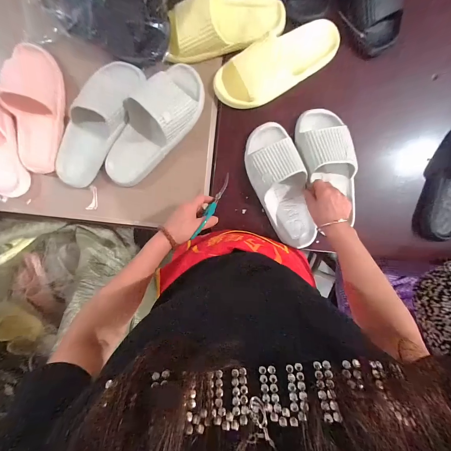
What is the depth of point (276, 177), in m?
0.448
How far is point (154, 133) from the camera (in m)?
0.438
